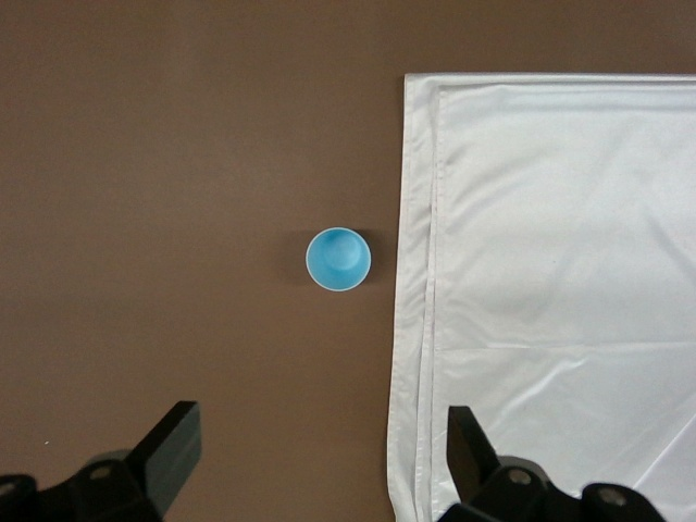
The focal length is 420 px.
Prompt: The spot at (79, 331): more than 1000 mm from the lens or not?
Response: No

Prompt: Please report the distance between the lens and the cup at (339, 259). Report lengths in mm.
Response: 583 mm

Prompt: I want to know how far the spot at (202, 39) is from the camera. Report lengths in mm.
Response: 551 mm

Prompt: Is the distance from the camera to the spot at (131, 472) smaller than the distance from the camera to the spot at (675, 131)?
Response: Yes

